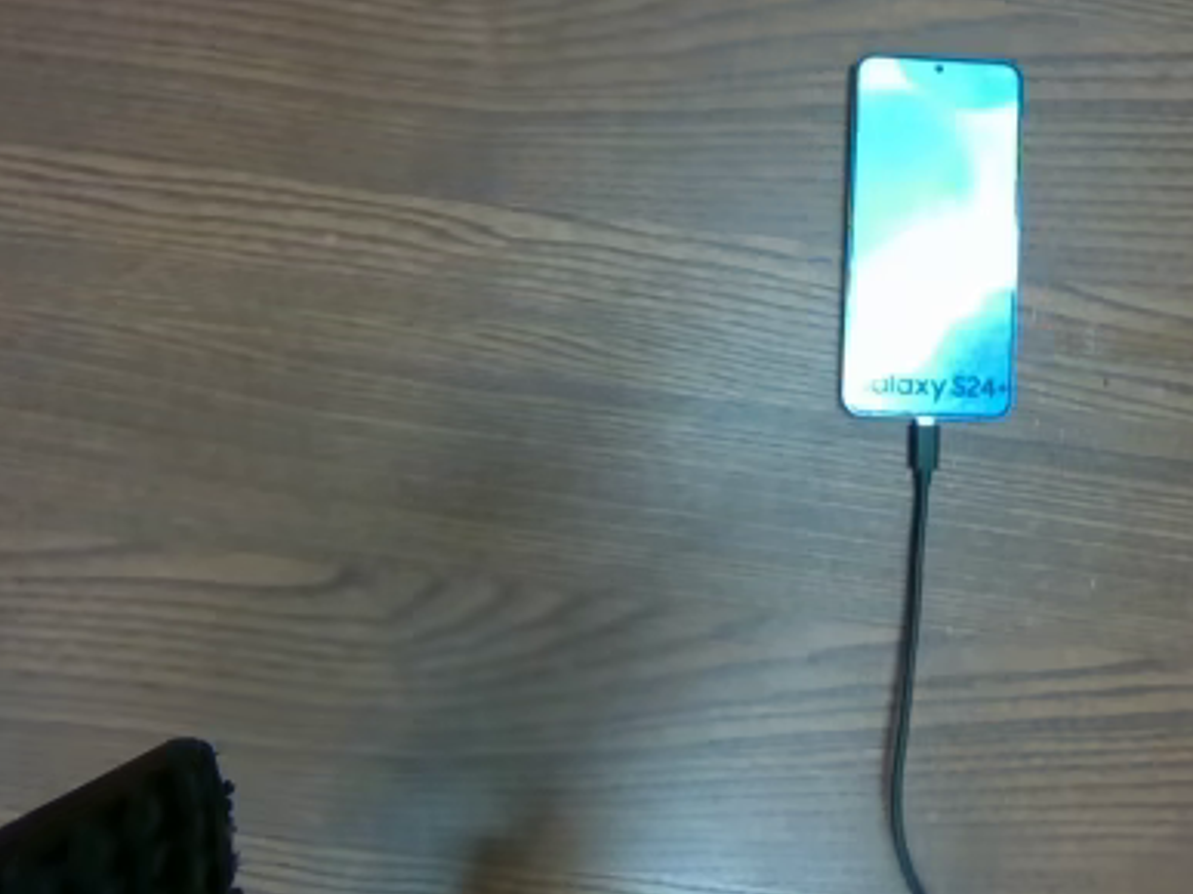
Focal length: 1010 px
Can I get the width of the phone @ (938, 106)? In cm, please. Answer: 7.5 cm
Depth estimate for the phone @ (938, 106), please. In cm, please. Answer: 43.7 cm
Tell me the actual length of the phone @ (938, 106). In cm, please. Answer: 15.5 cm
